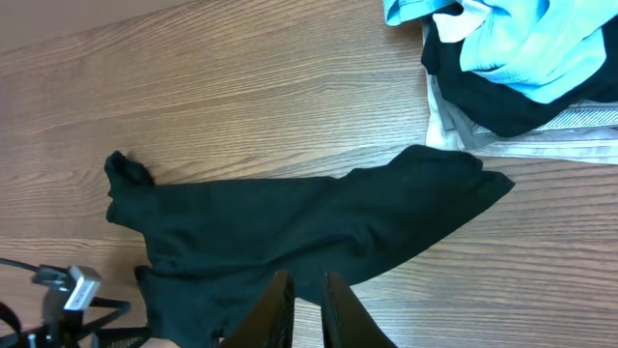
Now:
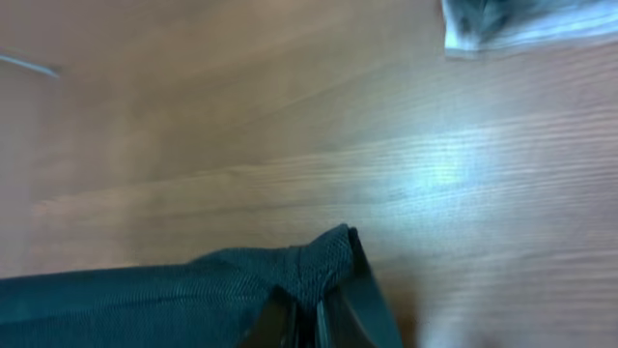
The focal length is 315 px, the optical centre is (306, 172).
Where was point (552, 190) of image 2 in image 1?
[523, 324]
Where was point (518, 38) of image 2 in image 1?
[507, 150]
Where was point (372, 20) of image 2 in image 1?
[344, 89]
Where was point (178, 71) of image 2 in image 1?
[107, 105]
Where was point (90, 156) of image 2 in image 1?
[0, 194]
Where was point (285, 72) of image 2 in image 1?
[239, 134]
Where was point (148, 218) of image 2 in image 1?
hidden
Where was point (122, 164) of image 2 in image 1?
[43, 212]
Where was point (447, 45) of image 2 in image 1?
[429, 143]
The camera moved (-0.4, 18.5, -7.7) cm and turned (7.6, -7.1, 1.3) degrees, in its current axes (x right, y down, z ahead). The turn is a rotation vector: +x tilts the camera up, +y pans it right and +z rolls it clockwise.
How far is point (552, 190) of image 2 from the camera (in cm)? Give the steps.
Same point in image 1: (523, 324)
Lens distortion: small
With the camera's turn undone = (523, 324) rotated by (-7.6, 7.1, -1.3) degrees = (613, 394)
Disparity in y = 394 - 190 = 204 px
Pixels from centre = 394 - 172 = 222 px
Depth = (focal length * move down - pixels from centre * move ahead) / disparity = (315 * 18.5 - 222 * (-7.7)) / 204 = (5827.5 - (-1709.4)) / 204 = 7536.9 / 204 = 36.9 cm
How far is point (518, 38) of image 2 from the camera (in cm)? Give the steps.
Same point in image 1: (507, 150)
Lens distortion: small
With the camera's turn undone = (507, 150) rotated by (-7.6, 7.1, -1.3) degrees = (566, 186)
Disparity in y = 186 - 38 = 148 px
Pixels from centre = 186 - 172 = 14 px
Depth = (focal length * move down - pixels from centre * move ahead) / disparity = (315 * 18.5 - 14 * (-7.7)) / 148 = (5827.5 - (-107.8)) / 148 = 5935.3 / 148 = 40.1 cm
